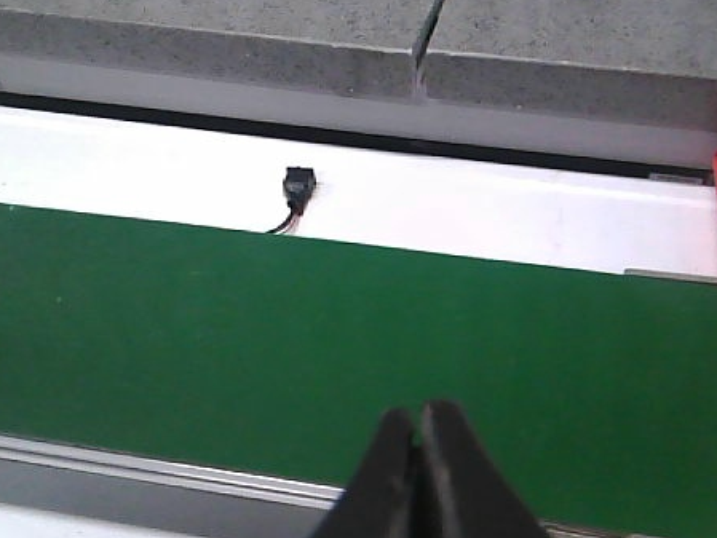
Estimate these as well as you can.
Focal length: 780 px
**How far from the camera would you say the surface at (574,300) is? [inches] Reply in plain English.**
Somewhere near 15 inches.

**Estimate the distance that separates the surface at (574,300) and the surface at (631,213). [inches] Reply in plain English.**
~7 inches

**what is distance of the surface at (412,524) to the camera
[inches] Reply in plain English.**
Roughly 3 inches from the viewpoint.

